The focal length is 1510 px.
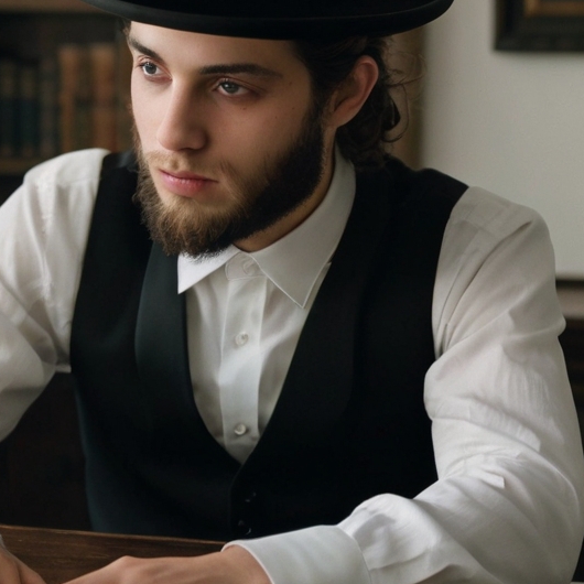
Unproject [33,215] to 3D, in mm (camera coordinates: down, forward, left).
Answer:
(-104, 2036, 351)

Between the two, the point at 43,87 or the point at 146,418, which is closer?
the point at 146,418

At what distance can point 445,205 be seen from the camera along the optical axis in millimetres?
1961

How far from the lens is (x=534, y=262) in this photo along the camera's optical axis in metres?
1.91

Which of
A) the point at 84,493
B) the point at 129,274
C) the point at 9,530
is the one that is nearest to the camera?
the point at 9,530

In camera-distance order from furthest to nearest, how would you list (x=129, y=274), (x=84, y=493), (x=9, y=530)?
(x=84, y=493)
(x=129, y=274)
(x=9, y=530)

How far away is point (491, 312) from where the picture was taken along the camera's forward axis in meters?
1.84

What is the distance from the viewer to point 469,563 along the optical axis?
145 centimetres

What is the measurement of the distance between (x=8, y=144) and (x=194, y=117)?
187 cm

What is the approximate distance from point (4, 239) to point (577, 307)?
4.42 feet

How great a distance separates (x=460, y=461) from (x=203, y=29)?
21.8 inches

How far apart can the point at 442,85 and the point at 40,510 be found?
1.26 m

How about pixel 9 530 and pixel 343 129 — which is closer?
pixel 9 530

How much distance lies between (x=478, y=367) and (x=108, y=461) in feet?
1.87

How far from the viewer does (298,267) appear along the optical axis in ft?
6.38

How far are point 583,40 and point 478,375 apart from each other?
5.42 feet

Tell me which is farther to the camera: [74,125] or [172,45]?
[74,125]

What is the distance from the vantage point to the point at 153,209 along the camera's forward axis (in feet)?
6.06

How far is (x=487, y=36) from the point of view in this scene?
3.30m

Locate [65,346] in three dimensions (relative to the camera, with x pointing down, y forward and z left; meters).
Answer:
(0.07, 2.06, 0.31)

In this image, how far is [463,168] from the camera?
11.0 feet

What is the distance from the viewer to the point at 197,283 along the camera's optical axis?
197 centimetres

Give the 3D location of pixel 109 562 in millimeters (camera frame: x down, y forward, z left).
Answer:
(281, 1555, 189)
